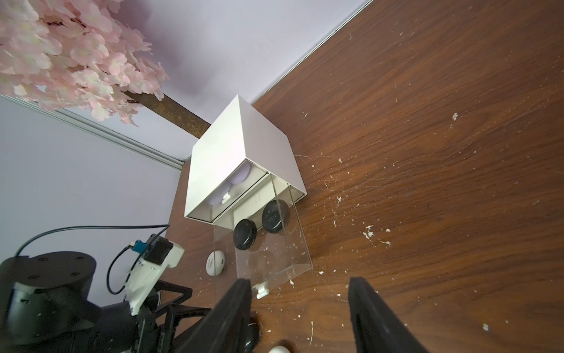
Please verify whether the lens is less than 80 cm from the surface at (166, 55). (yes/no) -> Yes.
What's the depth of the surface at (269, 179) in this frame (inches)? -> About 12.7 in.
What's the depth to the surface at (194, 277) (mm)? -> About 505 mm.
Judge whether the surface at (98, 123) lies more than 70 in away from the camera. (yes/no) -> No.
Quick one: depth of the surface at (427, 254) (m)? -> About 0.225 m.
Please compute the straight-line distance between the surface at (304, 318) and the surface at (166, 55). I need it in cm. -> About 68.9 cm.
